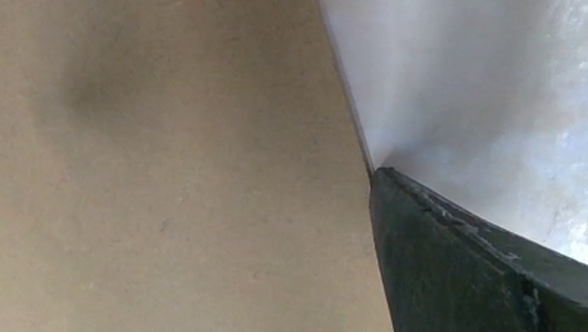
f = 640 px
> please estimate depth for the spot at pixel <515, 249>
In mm, please. Reply in plain English.
The camera is separated from the spot at pixel <515, 249> by 106 millimetres.
> Would you say the spot at pixel <165, 191> sits under 80 millimetres away from the camera? Yes or no?
No
> Please tell me the depth of the spot at pixel <532, 297> as seen from the camera. In mm, please. Reply in plain English.
The depth of the spot at pixel <532, 297> is 88 millimetres.
> Tell me if the spot at pixel <546, 294> is beyond 170 millimetres from the camera. Yes or no?
No
> How far away from the viewer does the spot at pixel <325, 65> sit, in mm? Reply in plain English.
Along the camera's viewing axis, the spot at pixel <325, 65> is 135 millimetres out.
> is the spot at pixel <296, 94> nearer to camera compared to the spot at pixel <549, 279>
Yes or no?
No
